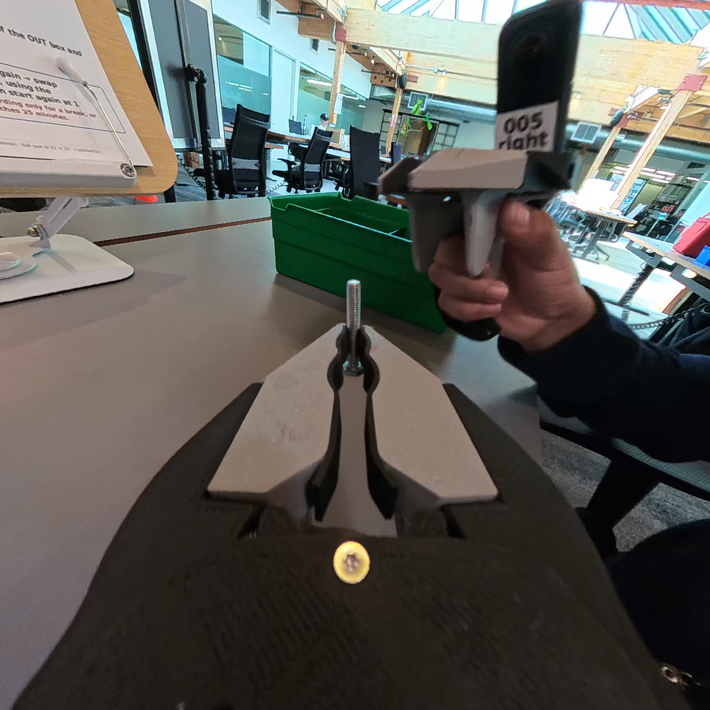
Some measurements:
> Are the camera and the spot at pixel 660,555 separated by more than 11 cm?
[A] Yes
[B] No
[A] Yes
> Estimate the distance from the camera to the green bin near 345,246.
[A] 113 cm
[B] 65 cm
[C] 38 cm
[C] 38 cm
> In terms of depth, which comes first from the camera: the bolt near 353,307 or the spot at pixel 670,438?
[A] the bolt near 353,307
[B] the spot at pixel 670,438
[A] the bolt near 353,307
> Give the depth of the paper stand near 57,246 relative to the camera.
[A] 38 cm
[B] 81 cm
[A] 38 cm
